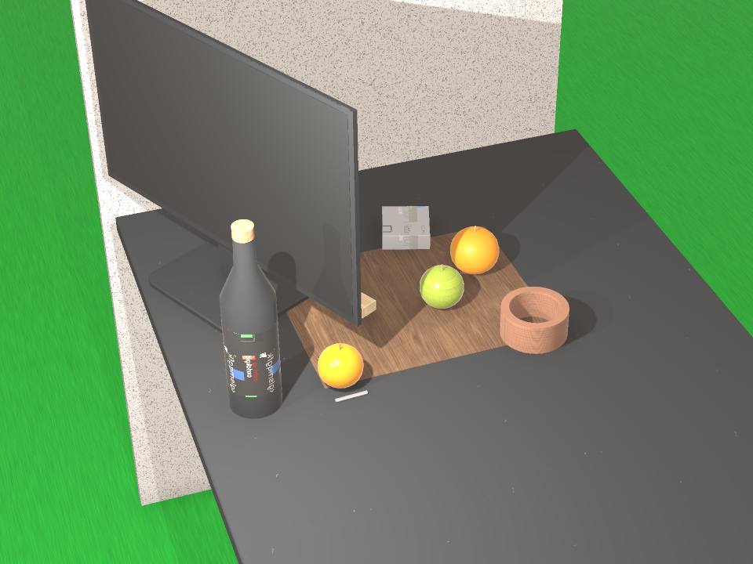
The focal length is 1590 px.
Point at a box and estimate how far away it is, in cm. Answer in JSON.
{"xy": [405, 227], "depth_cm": 253.6}
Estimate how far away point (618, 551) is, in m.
2.007
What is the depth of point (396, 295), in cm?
243.8
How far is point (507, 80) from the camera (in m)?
2.853
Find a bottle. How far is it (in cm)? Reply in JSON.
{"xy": [250, 331], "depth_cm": 212.2}
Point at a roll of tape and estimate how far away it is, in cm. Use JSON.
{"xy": [534, 332], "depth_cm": 229.8}
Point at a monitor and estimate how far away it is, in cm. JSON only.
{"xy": [230, 159], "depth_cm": 229.1}
